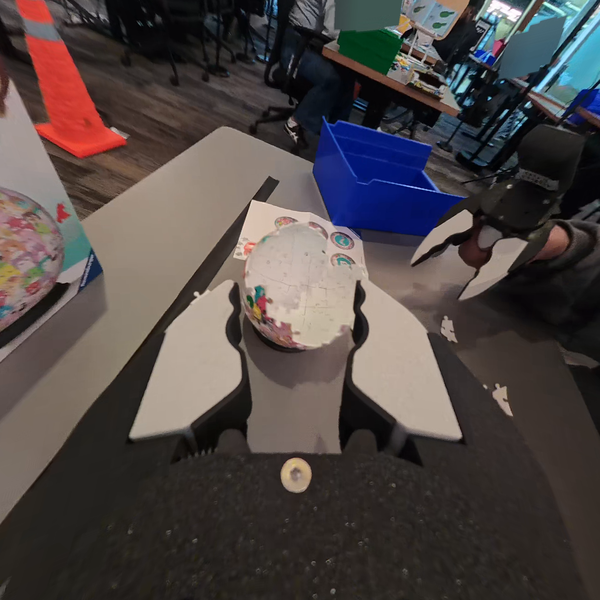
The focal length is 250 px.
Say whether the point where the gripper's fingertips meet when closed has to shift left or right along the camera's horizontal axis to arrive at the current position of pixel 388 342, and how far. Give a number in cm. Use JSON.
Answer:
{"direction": "right", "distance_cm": 3.2}

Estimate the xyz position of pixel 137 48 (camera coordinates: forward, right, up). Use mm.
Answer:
(2183, -1408, 2183)

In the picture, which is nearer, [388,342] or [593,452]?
[388,342]

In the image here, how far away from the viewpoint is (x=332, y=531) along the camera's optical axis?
0.138 feet

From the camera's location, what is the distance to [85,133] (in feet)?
4.406

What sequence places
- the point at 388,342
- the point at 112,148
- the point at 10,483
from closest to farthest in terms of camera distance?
the point at 388,342, the point at 10,483, the point at 112,148

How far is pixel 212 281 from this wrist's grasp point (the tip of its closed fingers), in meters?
0.212

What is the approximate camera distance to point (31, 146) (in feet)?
0.576

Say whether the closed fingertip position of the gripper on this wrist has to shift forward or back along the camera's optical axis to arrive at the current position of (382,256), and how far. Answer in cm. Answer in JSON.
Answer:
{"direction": "forward", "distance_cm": 31.2}

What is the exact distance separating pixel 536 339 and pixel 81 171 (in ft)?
6.223

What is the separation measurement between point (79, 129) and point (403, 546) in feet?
6.454

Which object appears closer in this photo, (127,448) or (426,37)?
(127,448)

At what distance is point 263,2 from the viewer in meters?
3.008

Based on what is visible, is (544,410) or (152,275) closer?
(152,275)

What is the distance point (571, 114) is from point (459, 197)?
284.6 cm

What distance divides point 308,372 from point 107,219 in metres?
0.328

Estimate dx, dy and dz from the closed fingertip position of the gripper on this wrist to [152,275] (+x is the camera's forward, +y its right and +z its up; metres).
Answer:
(0.161, -0.177, 0.020)

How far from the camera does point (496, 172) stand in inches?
123.45

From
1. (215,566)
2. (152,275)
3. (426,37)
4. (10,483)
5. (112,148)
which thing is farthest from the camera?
(426,37)

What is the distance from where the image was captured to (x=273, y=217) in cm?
43.4

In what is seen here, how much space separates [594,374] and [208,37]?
14.571ft

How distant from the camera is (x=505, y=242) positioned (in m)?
0.289

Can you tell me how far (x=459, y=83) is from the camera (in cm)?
456.7

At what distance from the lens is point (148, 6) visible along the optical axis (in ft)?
6.148

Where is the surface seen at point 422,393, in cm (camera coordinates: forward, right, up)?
(6.9, 3.4, -2.6)

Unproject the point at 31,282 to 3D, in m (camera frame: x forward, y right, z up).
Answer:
(0.214, -0.228, 0.014)

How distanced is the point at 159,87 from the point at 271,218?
8.294 ft
